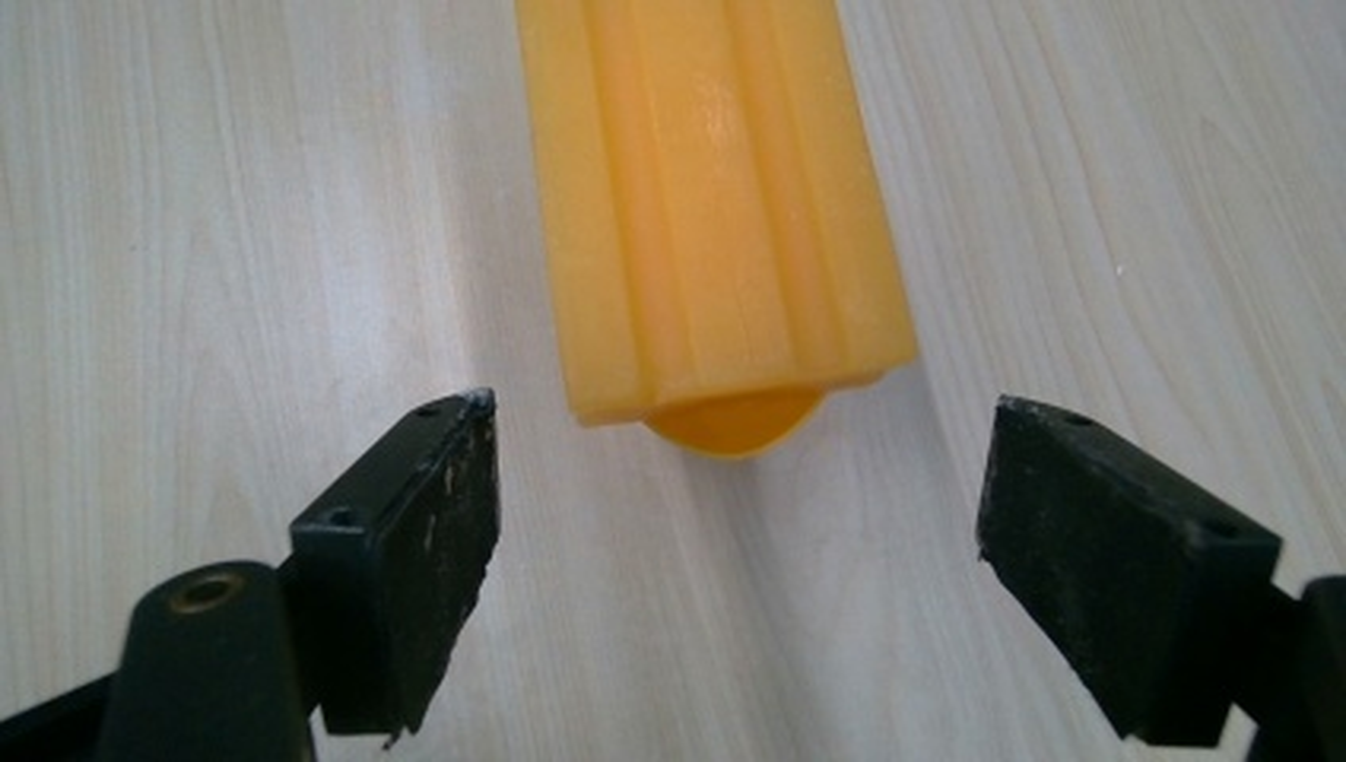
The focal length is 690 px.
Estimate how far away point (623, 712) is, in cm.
20.4
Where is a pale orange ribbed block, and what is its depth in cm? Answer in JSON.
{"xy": [731, 300], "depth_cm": 14.0}
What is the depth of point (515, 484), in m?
0.21
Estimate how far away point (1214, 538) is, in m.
0.06
